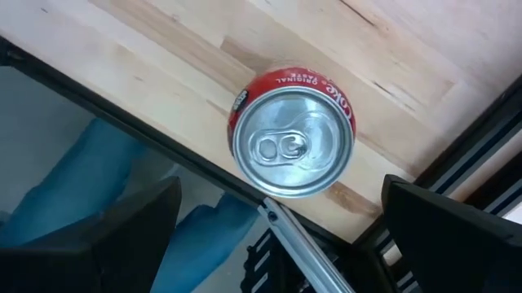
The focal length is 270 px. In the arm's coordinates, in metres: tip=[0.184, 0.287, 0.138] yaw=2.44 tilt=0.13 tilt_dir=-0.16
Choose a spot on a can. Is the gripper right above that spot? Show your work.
Can: pixel (290, 129)
Going straight down, the gripper lands at: (286, 165)
Error right in the picture ≈ 0.002 m
Error up in the picture ≈ 0.018 m
Picture right, in the arm's axes = (cos(yaw), sin(yaw)) = (cos(2.44), sin(2.44)) = (-0.764, 0.645)
Picture up, in the arm's axes = (-sin(yaw), cos(yaw)) = (-0.645, -0.764)
Move = error right × picture right + error up × picture up = 0.002 × (-0.764, 0.645) + 0.018 × (-0.645, -0.764) = (-0.013, -0.012) m
Target = tip + move = (0.184, 0.287) + (-0.013, -0.012) = (0.171, 0.275) m
Distance to move = √((-0.013)² + (-0.012)²) = 0.018 m
Lined up (within 0.02 m)? 0.018 < 0.02, so yes
